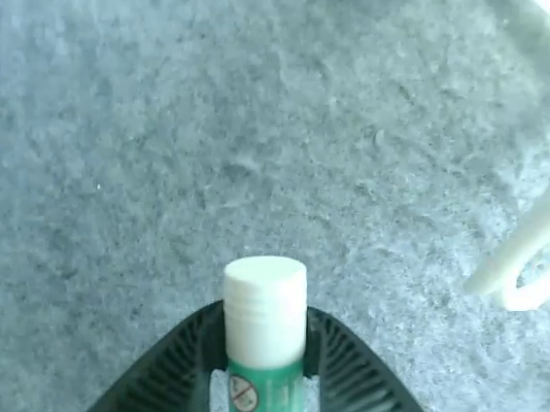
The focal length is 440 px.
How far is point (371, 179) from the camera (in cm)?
18.5
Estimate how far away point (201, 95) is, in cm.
17.8
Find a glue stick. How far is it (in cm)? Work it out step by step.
Position in the image: (263, 286)
Edge pixels: (228, 361), (302, 361)
Size in pixels = 302 - 228 = 74 px
True size ~ 1.9 cm
Depth = focal length * true size / size in pixels = 440 * 1.9 / 74 = 11.3 cm
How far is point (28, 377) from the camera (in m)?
0.16
